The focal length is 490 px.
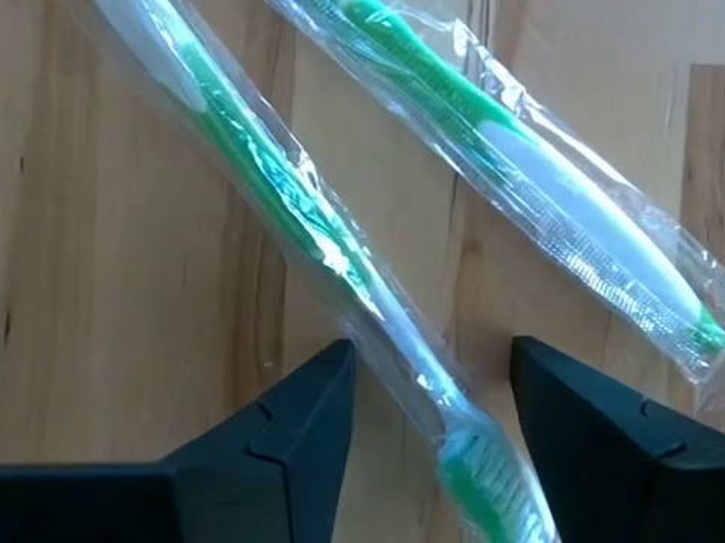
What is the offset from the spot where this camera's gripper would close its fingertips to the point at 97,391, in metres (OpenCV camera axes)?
(-0.075, 0.007, 0.001)

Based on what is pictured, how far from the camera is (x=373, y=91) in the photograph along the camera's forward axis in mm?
101

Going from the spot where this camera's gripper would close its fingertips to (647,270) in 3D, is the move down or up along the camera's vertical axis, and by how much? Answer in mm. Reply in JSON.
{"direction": "up", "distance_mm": 19}

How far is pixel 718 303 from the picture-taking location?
0.099 meters

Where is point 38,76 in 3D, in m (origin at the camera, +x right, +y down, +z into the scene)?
(-0.067, -0.041, 0.106)

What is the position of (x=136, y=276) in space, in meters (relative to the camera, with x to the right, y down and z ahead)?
(-0.048, 0.001, 0.107)

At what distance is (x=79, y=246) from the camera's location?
107 mm

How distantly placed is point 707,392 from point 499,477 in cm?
4.9

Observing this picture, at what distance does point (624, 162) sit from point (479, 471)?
7.1 cm

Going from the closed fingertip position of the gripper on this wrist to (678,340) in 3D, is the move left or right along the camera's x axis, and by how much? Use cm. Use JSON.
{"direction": "right", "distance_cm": 4.8}

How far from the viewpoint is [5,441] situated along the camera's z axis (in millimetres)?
111

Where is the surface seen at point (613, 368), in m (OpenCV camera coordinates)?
(0.054, 0.021, 0.101)

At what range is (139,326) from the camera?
0.353 feet

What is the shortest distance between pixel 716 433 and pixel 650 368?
0.043m

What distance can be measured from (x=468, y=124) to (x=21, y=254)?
0.320 feet

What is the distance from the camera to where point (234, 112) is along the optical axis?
0.100 m

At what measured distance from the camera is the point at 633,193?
99mm

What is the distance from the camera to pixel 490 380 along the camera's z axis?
103 mm

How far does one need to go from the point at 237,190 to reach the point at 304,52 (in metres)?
0.032

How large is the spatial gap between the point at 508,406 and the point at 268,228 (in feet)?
0.209

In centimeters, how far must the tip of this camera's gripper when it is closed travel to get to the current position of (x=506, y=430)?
2.1

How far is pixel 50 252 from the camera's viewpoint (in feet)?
0.354
